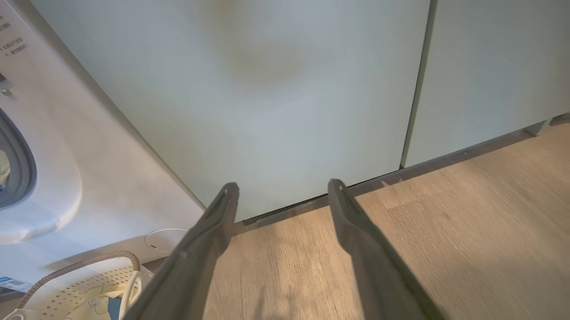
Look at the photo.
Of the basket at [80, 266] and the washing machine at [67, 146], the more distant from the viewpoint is the basket.
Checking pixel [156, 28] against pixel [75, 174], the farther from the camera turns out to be pixel [75, 174].
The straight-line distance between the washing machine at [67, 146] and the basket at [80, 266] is 312 mm.
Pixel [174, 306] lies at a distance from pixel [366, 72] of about 331 mm.
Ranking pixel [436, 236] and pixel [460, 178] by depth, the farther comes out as pixel [460, 178].
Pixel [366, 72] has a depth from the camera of 304 mm.
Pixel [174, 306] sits 57 mm from the camera.
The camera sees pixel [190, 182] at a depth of 374 mm.
